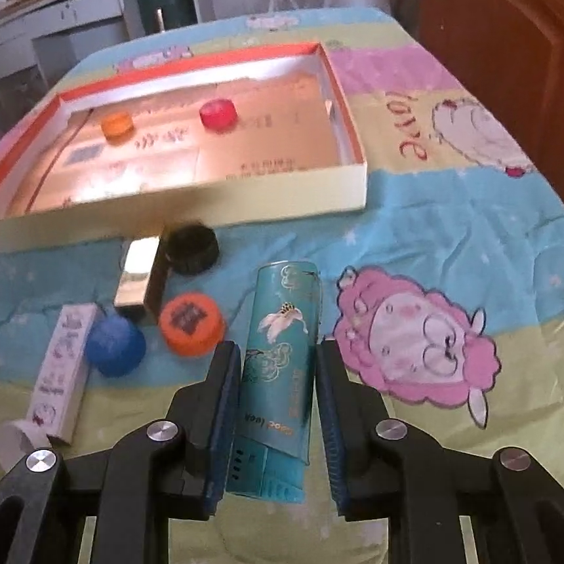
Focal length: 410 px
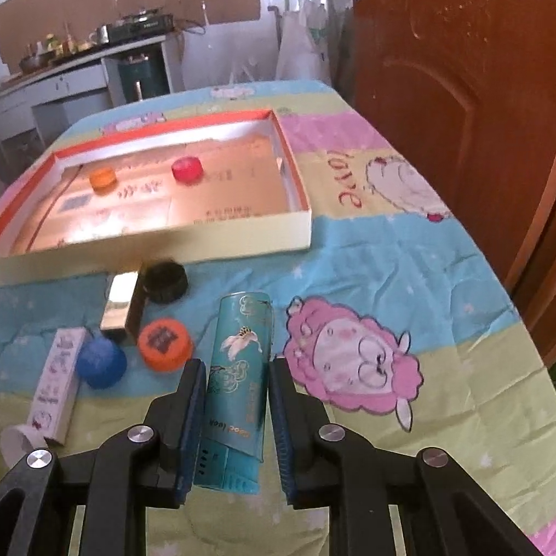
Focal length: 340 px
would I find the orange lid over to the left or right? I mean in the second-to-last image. left
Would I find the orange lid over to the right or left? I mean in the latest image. left
